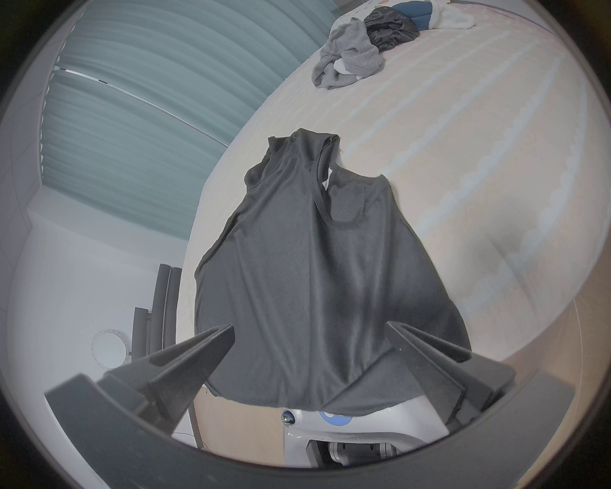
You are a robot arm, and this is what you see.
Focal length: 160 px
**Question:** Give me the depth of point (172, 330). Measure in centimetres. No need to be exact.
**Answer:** About 146 cm from the camera.

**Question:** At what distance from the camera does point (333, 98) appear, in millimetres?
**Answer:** It's about 302 mm away.

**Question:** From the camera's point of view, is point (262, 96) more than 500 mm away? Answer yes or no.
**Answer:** Yes

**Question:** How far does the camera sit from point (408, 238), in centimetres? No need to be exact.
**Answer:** The depth is 13 cm.

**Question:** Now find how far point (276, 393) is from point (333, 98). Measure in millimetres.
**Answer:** I get 565 mm.

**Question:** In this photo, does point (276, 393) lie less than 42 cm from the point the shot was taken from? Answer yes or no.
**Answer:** Yes

